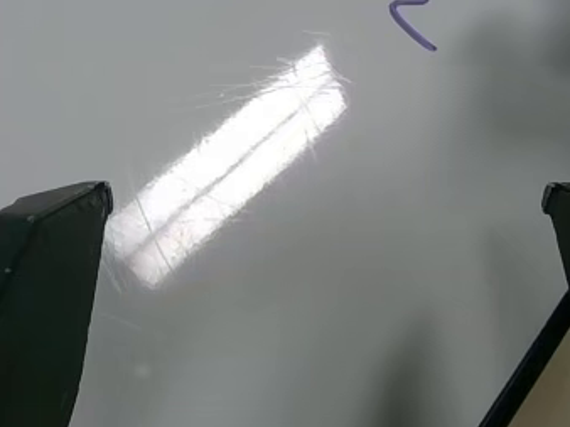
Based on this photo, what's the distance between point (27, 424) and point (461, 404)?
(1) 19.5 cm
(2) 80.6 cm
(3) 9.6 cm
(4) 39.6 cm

3

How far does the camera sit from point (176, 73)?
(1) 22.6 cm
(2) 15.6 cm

2

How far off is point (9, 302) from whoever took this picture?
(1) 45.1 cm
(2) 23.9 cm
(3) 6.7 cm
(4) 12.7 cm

3

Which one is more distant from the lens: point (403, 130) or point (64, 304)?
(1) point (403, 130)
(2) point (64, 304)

1

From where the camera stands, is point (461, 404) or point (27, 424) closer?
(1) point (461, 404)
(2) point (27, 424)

2

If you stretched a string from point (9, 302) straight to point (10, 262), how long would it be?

0.4 cm

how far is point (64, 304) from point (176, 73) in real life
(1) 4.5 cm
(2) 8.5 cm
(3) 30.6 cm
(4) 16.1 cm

2

